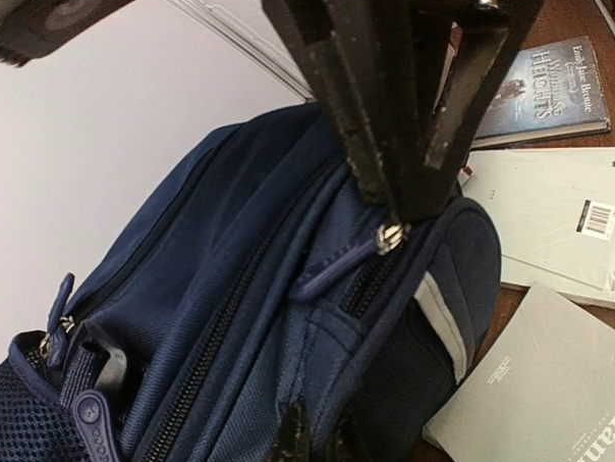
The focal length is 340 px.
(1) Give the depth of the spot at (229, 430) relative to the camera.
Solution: 8.3 cm
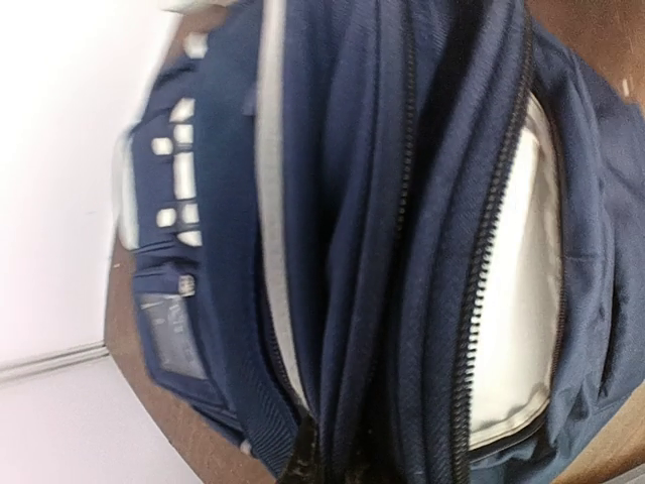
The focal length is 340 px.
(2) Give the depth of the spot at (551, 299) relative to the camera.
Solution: 14.3 cm
